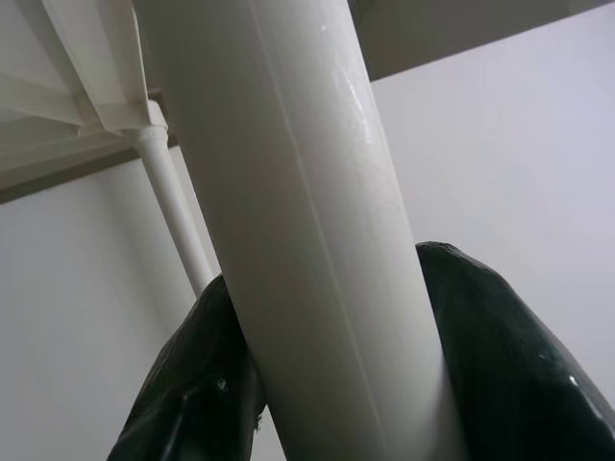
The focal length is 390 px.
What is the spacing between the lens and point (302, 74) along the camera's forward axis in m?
0.056

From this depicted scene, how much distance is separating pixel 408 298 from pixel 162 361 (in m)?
0.040

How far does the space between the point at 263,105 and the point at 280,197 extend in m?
0.014

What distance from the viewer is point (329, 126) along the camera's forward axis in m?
0.057

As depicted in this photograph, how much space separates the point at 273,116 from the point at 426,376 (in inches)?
1.82

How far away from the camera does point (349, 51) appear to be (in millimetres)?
61

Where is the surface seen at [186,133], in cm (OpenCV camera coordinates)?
(-1.9, -1.5, 6.0)

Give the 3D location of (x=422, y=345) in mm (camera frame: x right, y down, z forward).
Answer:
(18, 19, 62)

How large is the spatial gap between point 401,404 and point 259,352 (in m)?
0.023

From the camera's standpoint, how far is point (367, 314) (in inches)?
2.29

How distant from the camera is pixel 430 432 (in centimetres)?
6.0

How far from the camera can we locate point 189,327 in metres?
0.065

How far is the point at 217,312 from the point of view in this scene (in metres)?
0.065

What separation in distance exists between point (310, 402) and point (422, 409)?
0.017 metres

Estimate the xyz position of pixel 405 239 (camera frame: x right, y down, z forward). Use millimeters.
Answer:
(16, 2, 64)

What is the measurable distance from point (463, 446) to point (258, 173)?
55mm

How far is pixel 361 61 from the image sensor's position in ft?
0.209

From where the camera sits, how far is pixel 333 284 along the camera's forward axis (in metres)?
0.058
